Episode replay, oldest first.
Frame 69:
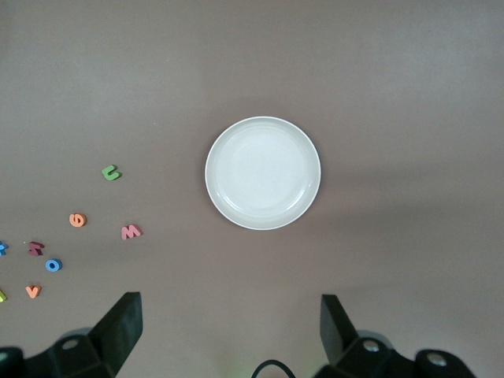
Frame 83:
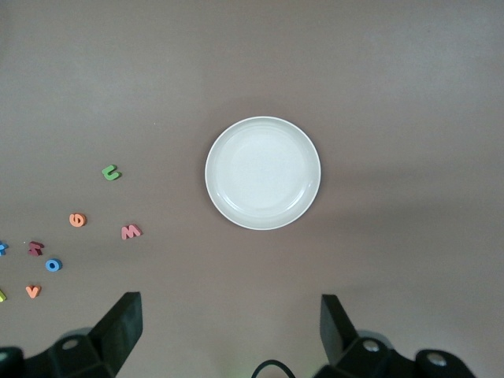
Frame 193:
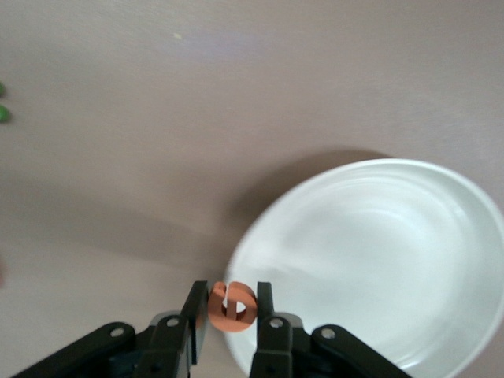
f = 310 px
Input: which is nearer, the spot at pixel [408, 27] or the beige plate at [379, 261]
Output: spot at pixel [408, 27]
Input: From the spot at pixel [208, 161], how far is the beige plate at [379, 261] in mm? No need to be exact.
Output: 139
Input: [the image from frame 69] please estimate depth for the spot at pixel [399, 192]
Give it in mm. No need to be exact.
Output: 553
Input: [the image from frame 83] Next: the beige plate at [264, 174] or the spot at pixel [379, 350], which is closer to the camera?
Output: spot at pixel [379, 350]
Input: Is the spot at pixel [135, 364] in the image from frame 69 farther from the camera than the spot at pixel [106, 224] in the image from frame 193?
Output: yep
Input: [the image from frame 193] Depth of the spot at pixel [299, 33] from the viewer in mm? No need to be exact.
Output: 180
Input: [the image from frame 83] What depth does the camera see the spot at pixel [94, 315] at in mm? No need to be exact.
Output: 613
